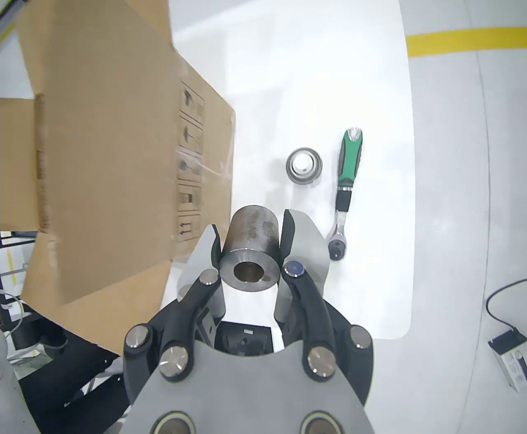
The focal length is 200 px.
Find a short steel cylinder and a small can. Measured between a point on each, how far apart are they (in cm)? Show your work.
Short steel cylinder: pixel (251, 250), depth ≈ 10.4 cm
Small can: pixel (303, 165), depth ≈ 23.3 cm
Offset across the image ≈ 9.8 cm
Depth offset = 23.3 - 10.4 = 12.9 cm
Straight-line distance = √(offset across the image² + depth offset²) = √(9.8² + 12.9²) = 16.2 cm
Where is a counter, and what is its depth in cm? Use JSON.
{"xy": [288, 81], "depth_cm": 32.4}
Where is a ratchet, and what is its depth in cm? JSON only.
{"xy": [345, 194], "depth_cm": 30.1}
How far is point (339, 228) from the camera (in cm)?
31.6
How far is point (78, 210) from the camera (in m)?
0.13
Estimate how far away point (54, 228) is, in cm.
12.0
